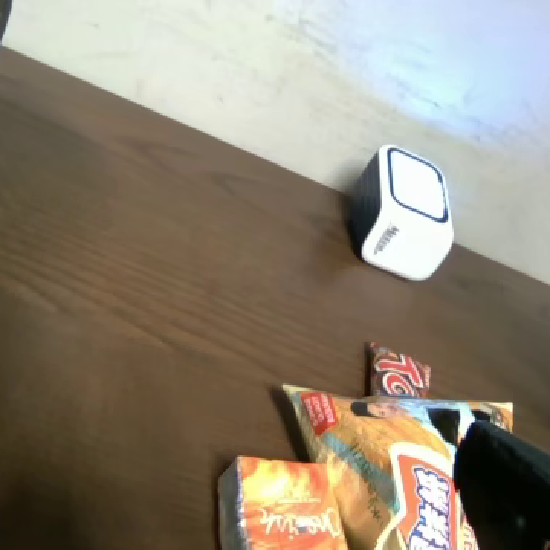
what sideways move puts the gripper in line with the packet located at x=277, y=503?
Answer: Measured sideways from the fingers, the position of the packet located at x=277, y=503 is 2.9 cm right.
How far in the gripper's pointing direction does the packet located at x=277, y=503 lie beyond the fingertips?
Answer: Only counting the approach direction, the packet located at x=277, y=503 is forward of the fingertip plane by 8.6 cm.
Looking through the wrist camera, do I go up or down to face the packet located at x=277, y=503 head-on?
Answer: Seen from the hand camera, aiming at the packet located at x=277, y=503 calls for a shift down.
how much distance between gripper fingers and the red-brown candy wrapper located at x=399, y=373
Answer: The gap from the gripper tips to the red-brown candy wrapper located at x=399, y=373 is around 31.1 cm.
